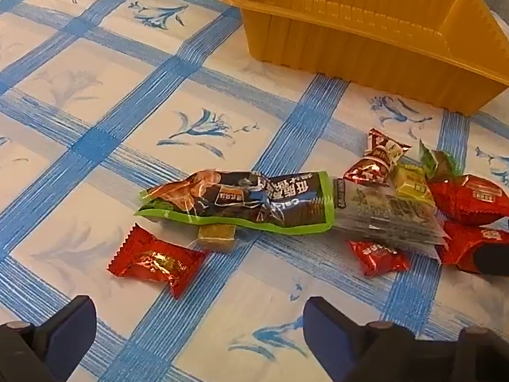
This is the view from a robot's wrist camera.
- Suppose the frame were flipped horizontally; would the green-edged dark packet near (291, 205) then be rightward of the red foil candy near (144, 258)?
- No.
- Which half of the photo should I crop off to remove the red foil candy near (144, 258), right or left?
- Left.
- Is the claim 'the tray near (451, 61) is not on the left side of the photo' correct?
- Yes.
